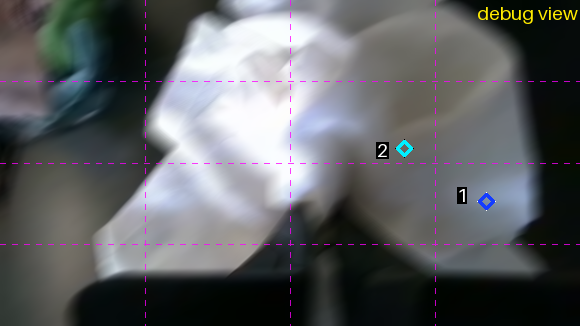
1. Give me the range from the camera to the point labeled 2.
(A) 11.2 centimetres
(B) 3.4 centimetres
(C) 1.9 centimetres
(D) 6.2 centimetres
A
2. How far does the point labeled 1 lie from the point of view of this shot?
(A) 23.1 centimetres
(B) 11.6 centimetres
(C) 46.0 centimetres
B
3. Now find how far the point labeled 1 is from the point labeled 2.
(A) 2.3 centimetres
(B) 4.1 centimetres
B
